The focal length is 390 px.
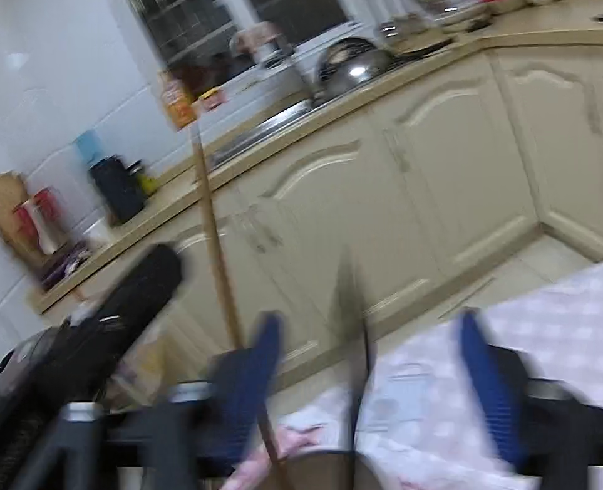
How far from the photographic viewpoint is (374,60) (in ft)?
3.64

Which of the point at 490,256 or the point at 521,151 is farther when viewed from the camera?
the point at 490,256

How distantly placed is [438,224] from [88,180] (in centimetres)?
139.1

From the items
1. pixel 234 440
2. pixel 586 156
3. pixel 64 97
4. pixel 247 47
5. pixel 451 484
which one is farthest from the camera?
pixel 64 97

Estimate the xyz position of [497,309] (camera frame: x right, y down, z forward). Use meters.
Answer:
(0.161, 0.056, 0.290)

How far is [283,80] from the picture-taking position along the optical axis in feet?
4.92

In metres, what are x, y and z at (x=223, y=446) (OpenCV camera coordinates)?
(-0.018, 0.043, 0.074)

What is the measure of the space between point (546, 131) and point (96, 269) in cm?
143.1

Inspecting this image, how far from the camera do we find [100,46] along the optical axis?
1329 millimetres

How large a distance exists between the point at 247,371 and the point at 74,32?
1796 millimetres

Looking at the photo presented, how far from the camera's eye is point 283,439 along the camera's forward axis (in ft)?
1.00

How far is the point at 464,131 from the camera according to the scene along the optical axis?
3.486ft

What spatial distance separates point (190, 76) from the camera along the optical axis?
1527 mm

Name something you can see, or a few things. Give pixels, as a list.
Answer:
- chopstick (228,304)

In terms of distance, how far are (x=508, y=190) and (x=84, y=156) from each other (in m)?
1.64

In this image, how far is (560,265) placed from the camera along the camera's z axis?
1.12m

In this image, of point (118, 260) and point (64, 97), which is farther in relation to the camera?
point (64, 97)

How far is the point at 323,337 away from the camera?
131.0 centimetres
